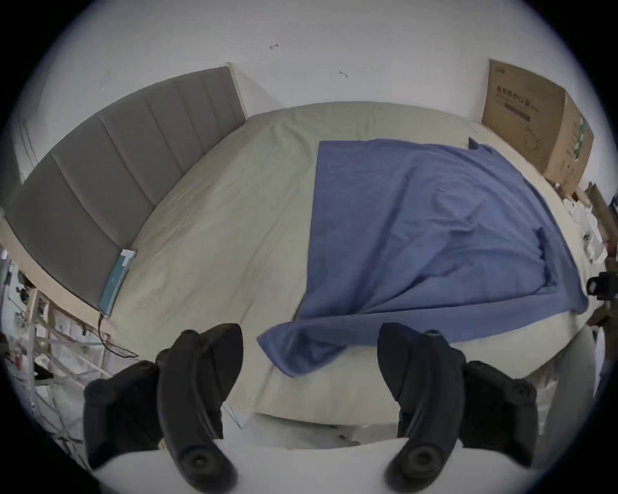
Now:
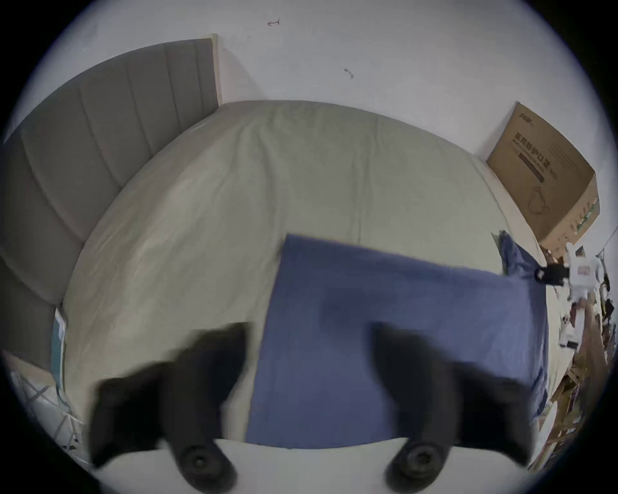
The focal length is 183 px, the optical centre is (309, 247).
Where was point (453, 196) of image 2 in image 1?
[439, 137]
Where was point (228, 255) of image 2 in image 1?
[285, 173]
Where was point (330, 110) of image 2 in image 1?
[336, 105]
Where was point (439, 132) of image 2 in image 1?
[430, 105]
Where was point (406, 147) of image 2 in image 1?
[398, 116]
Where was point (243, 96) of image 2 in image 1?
[263, 109]
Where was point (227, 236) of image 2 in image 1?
[283, 166]
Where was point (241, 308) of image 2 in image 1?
[298, 189]
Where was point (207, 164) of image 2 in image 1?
[256, 145]
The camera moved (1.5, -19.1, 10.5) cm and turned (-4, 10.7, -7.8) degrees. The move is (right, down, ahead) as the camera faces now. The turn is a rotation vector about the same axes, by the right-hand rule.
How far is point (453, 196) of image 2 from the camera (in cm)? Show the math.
Same point in image 1: (439, 137)
Lens distortion: too large to triangulate
Estimated depth ≈ 34.5 cm
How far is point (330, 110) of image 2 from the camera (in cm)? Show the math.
Same point in image 1: (336, 105)
Lens distortion: too large to triangulate
Estimated depth ≈ 57.0 cm
